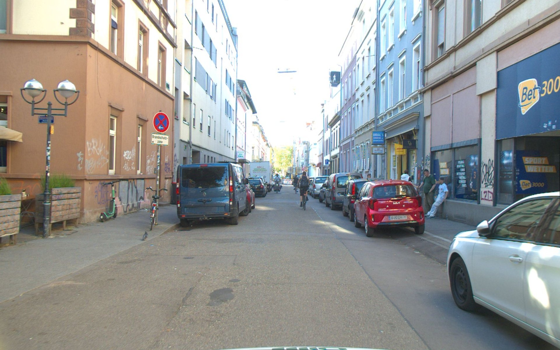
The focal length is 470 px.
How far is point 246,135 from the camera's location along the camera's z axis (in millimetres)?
69718

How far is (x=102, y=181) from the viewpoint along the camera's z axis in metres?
14.7

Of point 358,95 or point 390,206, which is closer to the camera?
point 390,206

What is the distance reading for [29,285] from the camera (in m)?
6.37

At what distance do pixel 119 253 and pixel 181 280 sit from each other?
3257mm

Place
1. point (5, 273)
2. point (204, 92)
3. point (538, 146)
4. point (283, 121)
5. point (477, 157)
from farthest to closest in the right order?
1. point (283, 121)
2. point (204, 92)
3. point (477, 157)
4. point (538, 146)
5. point (5, 273)

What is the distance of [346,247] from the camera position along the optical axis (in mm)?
10544

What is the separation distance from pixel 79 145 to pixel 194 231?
4.05 meters

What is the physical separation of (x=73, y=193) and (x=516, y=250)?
1162 cm

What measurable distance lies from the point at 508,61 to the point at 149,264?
10613 mm

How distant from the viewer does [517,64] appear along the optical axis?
486 inches

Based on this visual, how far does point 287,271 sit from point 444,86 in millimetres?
12668

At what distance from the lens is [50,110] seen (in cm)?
1350

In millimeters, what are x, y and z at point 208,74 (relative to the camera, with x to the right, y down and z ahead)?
(-5632, -6871, 34900)

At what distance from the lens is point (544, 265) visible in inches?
163

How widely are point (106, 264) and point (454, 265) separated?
5571mm

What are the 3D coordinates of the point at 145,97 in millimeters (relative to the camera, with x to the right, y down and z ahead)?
(-5651, -2880, 19132)

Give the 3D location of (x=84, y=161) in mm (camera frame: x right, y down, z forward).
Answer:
(-5757, -289, 13523)

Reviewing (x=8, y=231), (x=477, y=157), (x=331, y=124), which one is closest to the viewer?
(x=8, y=231)

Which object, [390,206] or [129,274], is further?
[390,206]

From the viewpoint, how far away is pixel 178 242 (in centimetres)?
1097

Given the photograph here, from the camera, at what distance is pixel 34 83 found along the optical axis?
11253 millimetres

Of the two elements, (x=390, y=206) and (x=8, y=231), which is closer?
(x=8, y=231)
